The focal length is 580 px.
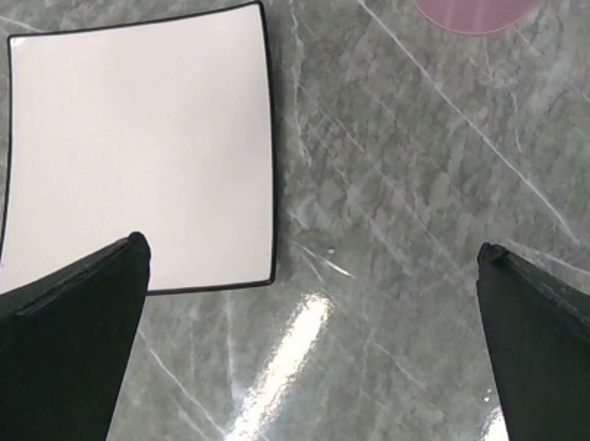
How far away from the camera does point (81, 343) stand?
0.380ft

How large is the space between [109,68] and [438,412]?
35.8 cm

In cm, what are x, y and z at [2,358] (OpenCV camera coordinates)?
(-4.4, 2.1, 9.0)

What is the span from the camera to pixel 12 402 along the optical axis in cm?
9.3

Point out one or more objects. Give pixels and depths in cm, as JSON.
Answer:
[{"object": "white square plate", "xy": [138, 153], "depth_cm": 44.7}]

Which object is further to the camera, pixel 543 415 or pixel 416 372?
pixel 416 372

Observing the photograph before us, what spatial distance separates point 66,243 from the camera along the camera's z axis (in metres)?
0.446

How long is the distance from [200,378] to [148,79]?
0.231 metres

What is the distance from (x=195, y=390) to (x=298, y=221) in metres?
0.143

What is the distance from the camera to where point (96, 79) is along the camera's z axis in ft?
1.510

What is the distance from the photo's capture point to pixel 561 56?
0.407 metres

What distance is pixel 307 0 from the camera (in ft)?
1.480

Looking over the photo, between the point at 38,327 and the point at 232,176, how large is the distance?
33.1 centimetres

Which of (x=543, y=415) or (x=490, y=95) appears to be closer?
(x=543, y=415)

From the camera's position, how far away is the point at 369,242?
0.417 metres

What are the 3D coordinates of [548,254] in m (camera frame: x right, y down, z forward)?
(0.177, 0.024, 0.392)

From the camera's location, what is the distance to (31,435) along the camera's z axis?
3.91 inches

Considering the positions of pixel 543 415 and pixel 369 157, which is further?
pixel 369 157
